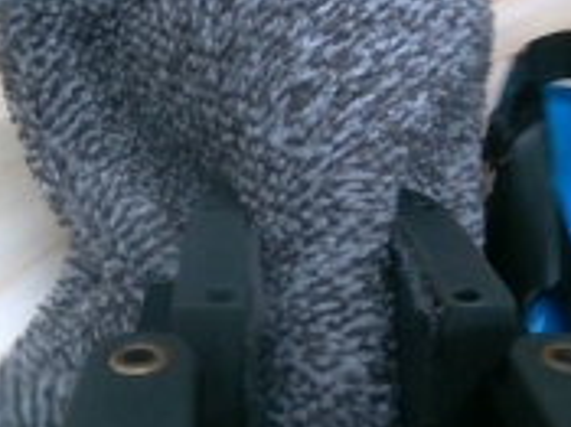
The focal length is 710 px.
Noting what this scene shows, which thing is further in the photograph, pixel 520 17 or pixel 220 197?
pixel 520 17

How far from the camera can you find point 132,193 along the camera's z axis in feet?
0.299

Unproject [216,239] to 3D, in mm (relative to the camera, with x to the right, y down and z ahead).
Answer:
(-8, 3, 77)

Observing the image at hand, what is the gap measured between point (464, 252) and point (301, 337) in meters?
0.020

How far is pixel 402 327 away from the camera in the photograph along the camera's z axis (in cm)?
7.6

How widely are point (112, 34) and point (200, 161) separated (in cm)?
2.0

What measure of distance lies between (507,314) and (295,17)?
40 mm

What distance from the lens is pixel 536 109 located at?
0.126m

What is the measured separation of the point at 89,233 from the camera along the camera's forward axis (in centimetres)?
9.1

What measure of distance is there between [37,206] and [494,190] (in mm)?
82

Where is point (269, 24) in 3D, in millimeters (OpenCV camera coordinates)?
(-2, -22, 81)

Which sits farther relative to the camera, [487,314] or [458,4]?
[458,4]

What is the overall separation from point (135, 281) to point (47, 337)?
0.046 ft

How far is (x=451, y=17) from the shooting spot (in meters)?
0.089

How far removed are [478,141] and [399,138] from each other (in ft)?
0.077

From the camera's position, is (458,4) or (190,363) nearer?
(190,363)

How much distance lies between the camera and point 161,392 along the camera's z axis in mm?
60

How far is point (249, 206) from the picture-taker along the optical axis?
82 mm

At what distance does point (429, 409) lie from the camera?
2.80 inches

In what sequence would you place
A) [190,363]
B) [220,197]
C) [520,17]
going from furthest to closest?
[520,17]
[220,197]
[190,363]

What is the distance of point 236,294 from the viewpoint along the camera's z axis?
6.8 cm

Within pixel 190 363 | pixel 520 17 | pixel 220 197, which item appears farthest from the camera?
pixel 520 17

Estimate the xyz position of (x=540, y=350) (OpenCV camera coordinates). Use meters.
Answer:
(0.024, 0.013, 0.068)
